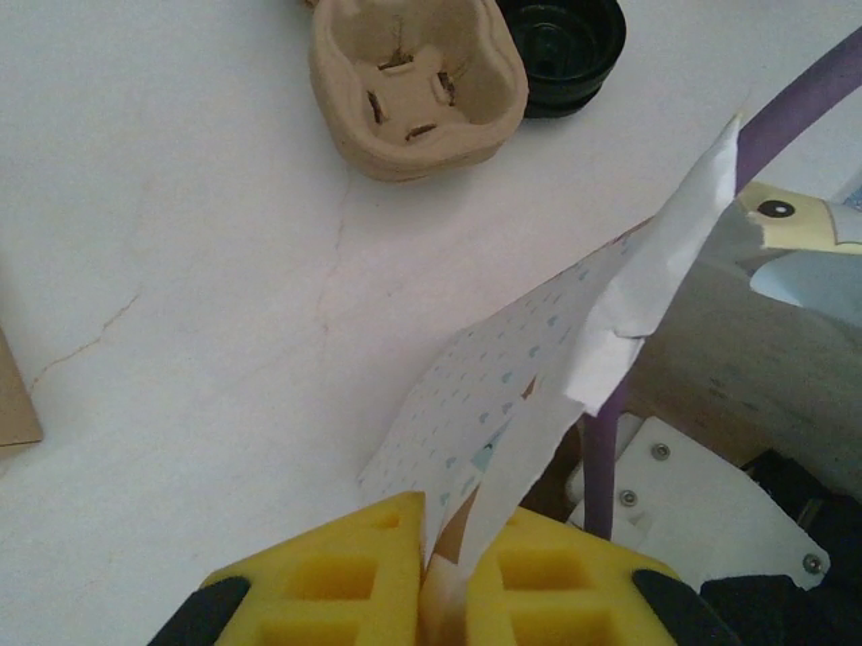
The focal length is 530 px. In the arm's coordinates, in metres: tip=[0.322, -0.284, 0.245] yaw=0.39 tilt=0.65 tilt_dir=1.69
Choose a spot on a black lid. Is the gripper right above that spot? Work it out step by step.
Black lid: at (570, 41)
Where the gripper would land: (440, 519)
Offset right in the image ≈ 0.130 m
Offset up in the image ≈ 0.258 m
Image right, in the arm's axes = (cos(yaw), sin(yaw)) = (cos(0.39), sin(0.39)) = (0.925, 0.380)
Image up, in the arm's axes = (-sin(yaw), cos(yaw)) = (-0.380, 0.925)
Move = offset right * image right + offset up * image up = 0.130 * (0.925, 0.380) + 0.258 * (-0.380, 0.925) = (0.022, 0.288) m
New position = tip + move = (0.322, -0.284) + (0.022, 0.288) = (0.344, 0.004) m
Distance to move = sqrt(0.022^2 + 0.288^2) = 0.289 m
Lined up (within 0.02 m)? 0.289 >= 0.02, so no
